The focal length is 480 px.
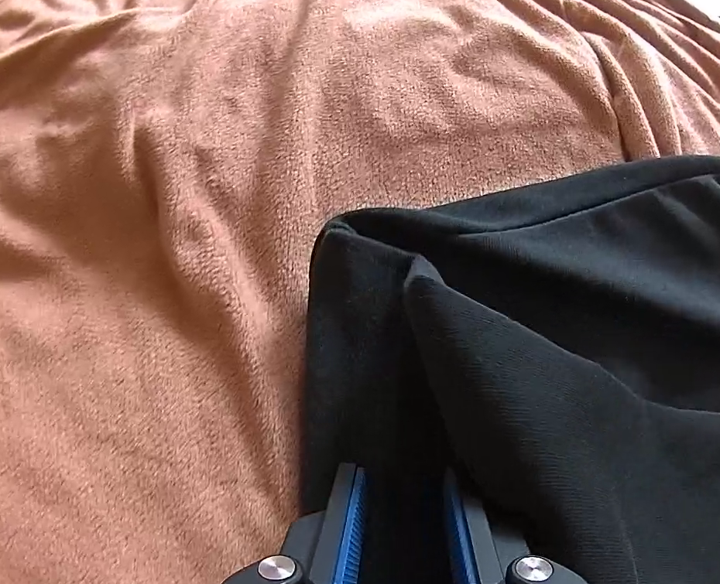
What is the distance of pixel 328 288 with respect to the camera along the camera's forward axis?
0.139 m

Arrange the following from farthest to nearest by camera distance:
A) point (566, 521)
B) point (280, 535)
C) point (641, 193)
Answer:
point (641, 193)
point (280, 535)
point (566, 521)

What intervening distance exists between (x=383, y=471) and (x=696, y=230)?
0.168 meters

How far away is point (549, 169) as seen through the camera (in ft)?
0.602

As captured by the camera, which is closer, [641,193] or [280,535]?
[280,535]

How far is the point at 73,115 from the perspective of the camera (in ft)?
0.532

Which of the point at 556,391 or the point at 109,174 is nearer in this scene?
the point at 556,391

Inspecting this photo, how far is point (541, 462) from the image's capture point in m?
0.090

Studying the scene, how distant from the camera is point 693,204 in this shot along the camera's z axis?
17.3 centimetres

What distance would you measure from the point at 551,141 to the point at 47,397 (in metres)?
0.215

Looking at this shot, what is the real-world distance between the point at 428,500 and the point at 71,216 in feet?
0.516

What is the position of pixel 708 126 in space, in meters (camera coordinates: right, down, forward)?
(0.188, -0.100, 0.202)

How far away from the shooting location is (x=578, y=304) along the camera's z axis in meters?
0.147

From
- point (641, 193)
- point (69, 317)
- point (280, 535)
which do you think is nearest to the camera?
point (280, 535)

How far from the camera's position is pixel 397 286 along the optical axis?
5.35 inches

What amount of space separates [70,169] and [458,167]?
5.94 inches

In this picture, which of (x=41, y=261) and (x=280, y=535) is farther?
(x=41, y=261)

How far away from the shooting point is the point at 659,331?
0.478ft

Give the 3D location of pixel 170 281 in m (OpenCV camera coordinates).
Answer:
(-0.062, -0.005, 0.148)

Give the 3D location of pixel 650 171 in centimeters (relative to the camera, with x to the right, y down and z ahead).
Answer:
(12.5, -5.7, 17.8)

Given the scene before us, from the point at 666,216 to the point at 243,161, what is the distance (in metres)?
0.170

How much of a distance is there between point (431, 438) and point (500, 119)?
0.137 m

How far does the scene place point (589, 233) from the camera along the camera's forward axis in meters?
0.163
